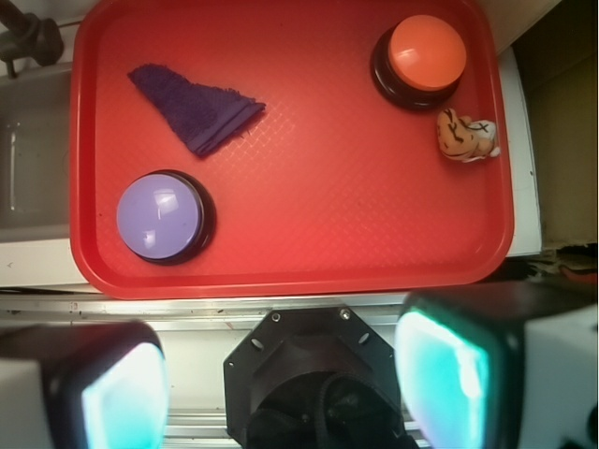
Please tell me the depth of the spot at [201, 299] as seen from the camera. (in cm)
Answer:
28.4 cm
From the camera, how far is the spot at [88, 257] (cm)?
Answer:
27.8 cm
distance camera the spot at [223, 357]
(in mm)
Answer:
282 mm
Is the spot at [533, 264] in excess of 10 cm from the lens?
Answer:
Yep
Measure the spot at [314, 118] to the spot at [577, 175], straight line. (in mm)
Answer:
251 mm
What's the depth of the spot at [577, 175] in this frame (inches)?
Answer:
10.2 in
